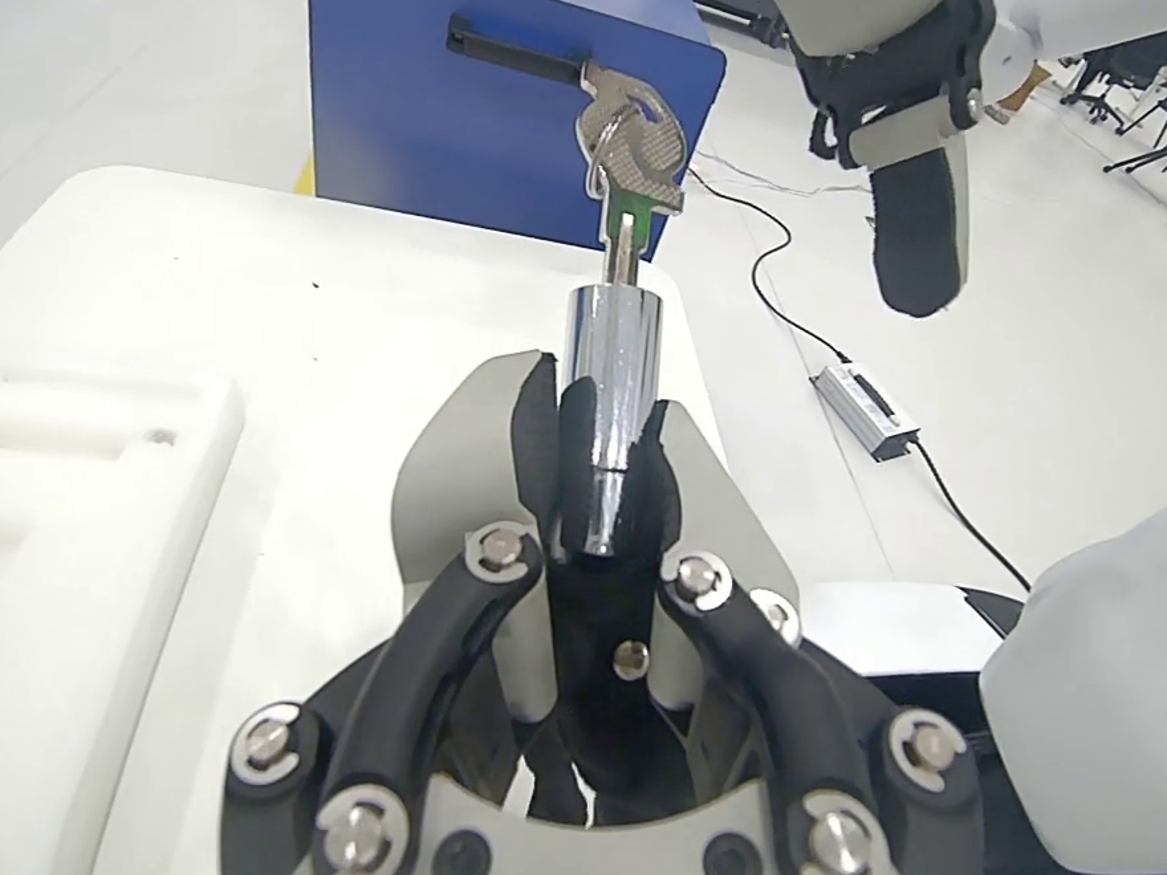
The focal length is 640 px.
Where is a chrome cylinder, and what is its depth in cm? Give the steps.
Position in the image: (614, 320)
Edge pixels: (599, 556), (617, 282)
Size in pixels = sqrt((617 - 599)**2 + (556 - 282)**2) = 275 px
Physical size ~ 5.1 cm
Depth = focal length * physical size / size in pixels = 640 * 5.1 / 275 = 11.9 cm
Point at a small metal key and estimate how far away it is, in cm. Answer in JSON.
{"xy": [631, 141], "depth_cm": 13.5}
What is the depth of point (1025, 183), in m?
3.506
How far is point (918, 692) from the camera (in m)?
0.743
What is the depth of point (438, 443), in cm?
10.3
